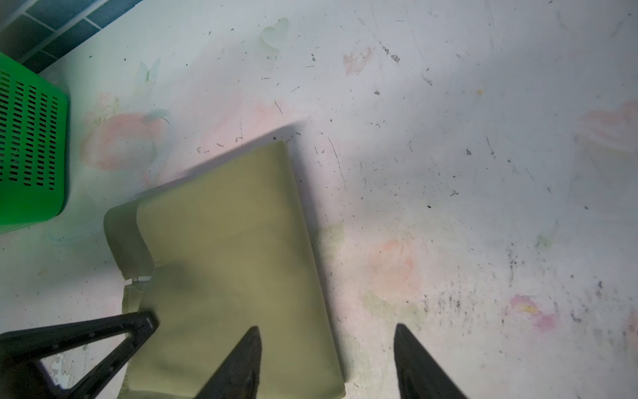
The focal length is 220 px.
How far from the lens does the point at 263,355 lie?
181 millimetres

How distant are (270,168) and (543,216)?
20.5cm

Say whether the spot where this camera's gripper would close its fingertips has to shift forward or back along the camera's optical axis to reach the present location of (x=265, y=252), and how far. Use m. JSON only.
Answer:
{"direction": "forward", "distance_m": 0.090}

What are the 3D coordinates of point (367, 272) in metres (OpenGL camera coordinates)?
(0.040, -0.054, -0.192)

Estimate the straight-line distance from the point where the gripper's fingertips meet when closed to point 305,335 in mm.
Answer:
91

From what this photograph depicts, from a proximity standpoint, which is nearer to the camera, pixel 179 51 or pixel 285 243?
pixel 285 243

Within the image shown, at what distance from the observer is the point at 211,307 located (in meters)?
0.200

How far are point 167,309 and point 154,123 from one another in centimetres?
22.0

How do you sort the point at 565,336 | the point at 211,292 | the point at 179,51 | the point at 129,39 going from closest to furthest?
1. the point at 565,336
2. the point at 211,292
3. the point at 179,51
4. the point at 129,39

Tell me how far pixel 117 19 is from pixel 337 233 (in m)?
0.456

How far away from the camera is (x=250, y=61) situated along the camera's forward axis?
25.5 centimetres

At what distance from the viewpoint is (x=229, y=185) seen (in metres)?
0.193

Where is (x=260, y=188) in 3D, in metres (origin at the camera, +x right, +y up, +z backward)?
(-0.051, 0.014, -0.188)

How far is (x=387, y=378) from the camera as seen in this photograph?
179mm

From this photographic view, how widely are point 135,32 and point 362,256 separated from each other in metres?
0.433

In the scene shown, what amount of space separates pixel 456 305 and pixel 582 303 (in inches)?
2.92

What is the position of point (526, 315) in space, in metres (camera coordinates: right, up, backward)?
(0.143, -0.071, -0.156)

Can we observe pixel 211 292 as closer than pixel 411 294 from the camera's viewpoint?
No

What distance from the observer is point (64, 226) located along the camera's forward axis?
1.099 feet

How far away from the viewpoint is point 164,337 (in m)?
0.215

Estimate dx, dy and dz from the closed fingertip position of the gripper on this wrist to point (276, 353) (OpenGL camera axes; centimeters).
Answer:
(-3.6, -6.0, -8.4)

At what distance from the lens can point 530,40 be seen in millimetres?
172

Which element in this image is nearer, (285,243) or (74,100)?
(285,243)

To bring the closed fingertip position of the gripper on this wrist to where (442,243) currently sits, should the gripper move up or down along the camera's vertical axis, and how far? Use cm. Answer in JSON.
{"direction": "up", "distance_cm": 2.3}

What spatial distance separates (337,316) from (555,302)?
0.155m

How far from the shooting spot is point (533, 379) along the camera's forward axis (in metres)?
0.151

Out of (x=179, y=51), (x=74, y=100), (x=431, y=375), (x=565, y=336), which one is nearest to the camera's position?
(x=431, y=375)
